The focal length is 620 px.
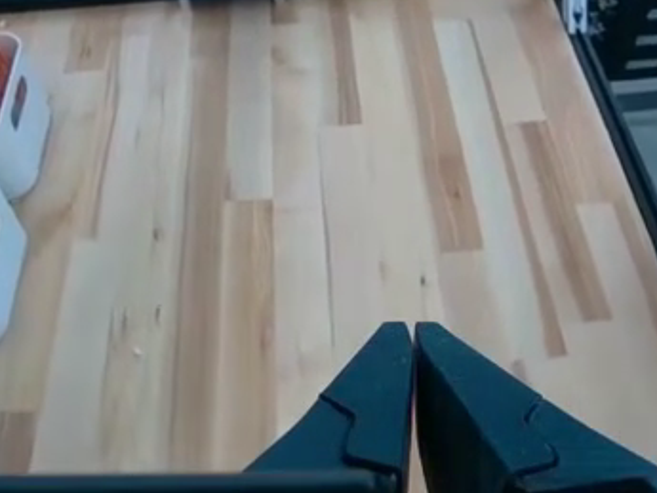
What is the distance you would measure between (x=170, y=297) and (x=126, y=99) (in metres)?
0.239

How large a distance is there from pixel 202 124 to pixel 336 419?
22.33 inches

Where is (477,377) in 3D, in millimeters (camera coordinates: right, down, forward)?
(20, 17, 81)

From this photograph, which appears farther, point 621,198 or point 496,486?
point 621,198

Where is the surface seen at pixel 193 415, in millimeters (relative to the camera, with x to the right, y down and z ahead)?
(-98, 123, 453)

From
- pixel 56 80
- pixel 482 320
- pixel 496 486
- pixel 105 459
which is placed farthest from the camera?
pixel 56 80

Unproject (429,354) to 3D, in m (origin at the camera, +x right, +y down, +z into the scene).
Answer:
(0.015, 0.016, 0.090)

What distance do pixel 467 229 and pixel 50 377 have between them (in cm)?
35.3

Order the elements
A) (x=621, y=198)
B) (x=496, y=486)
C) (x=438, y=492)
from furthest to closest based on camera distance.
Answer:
(x=621, y=198) > (x=438, y=492) > (x=496, y=486)

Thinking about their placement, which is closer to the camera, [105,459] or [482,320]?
[105,459]

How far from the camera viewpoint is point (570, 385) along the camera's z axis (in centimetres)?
44.9

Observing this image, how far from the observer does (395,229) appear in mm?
530

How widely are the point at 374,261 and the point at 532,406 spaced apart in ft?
1.451

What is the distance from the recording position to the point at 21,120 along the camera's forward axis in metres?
0.551

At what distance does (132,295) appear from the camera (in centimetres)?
51.0

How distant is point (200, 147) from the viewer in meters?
0.591

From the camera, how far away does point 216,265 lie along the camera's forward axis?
0.521m

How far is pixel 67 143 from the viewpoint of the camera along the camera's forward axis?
60.2 centimetres

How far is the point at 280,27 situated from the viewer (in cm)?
67.6

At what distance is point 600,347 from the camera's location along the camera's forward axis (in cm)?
46.2

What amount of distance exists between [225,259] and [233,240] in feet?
0.064

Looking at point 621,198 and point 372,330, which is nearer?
point 372,330

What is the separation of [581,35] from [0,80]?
1.866 feet
